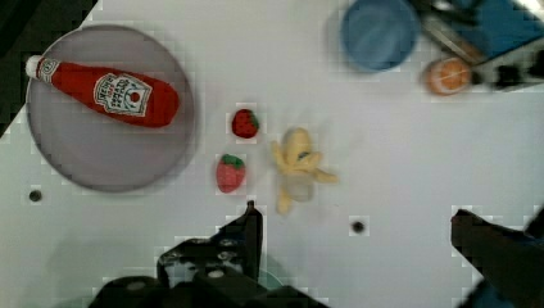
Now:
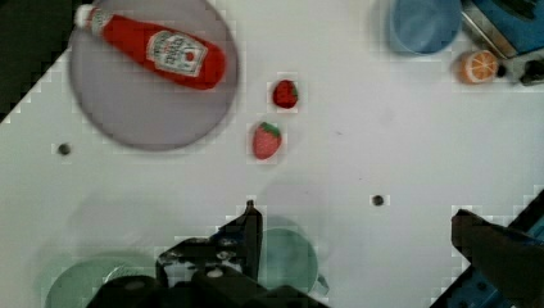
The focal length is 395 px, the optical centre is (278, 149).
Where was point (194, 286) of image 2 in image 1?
on the gripper
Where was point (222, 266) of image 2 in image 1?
on the gripper
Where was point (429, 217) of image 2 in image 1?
[484, 177]
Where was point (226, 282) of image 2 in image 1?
on the gripper
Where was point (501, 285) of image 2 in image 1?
on the gripper
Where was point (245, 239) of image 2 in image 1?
on the gripper
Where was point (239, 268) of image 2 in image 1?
on the gripper
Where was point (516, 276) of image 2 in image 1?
on the gripper
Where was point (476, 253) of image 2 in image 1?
on the gripper
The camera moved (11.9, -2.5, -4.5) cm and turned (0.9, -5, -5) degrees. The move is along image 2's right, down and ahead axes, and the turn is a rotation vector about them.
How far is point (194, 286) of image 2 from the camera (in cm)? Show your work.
Same point in image 1: it moves with the camera, so can't triangulate
Depth by eye ≈ 10.3 cm
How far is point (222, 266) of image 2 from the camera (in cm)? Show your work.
Same point in image 1: it moves with the camera, so can't triangulate
Depth by eye ≈ 10.6 cm
